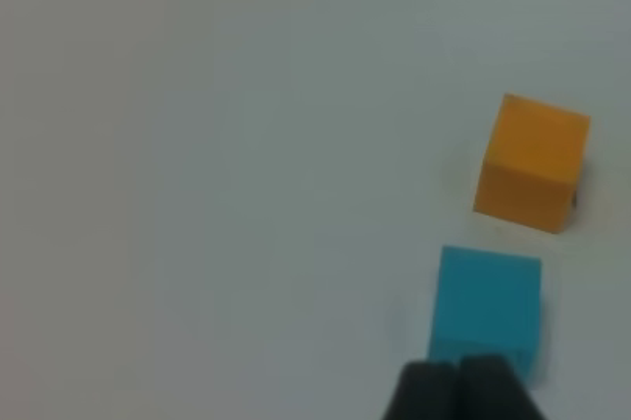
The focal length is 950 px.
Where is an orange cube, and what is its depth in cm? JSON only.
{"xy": [533, 158], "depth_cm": 40.1}
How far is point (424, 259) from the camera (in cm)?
41.2
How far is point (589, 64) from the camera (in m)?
0.49
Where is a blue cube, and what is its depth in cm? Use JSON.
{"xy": [488, 305], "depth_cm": 35.8}
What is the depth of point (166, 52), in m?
0.47
